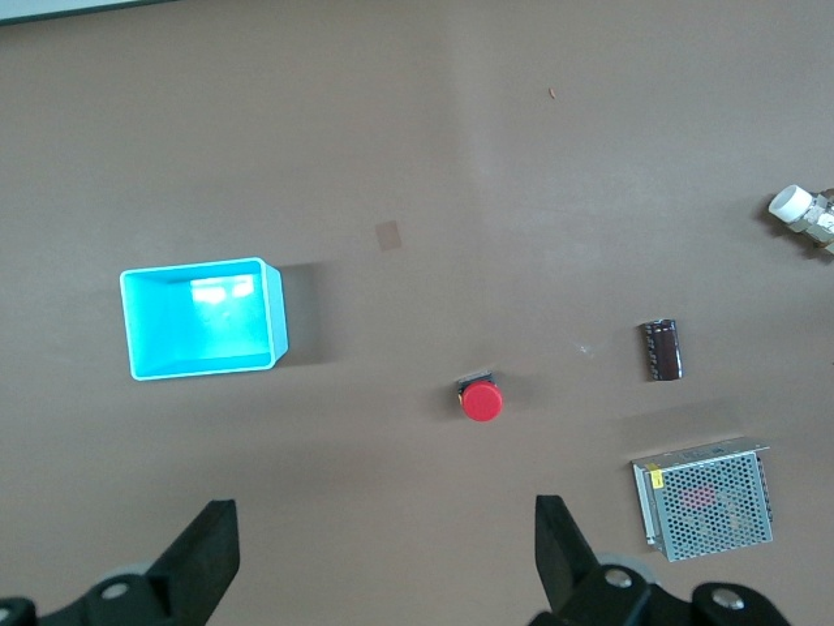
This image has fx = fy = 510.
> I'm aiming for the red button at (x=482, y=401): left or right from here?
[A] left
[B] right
B
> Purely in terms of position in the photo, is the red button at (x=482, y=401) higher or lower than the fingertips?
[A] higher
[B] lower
A
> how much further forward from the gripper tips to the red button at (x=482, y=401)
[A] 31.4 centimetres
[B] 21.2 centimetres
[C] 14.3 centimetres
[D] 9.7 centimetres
A
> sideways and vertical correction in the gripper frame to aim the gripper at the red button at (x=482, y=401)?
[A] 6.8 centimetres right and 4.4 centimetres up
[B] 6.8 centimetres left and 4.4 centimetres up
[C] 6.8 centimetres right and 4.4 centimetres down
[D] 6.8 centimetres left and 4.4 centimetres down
C
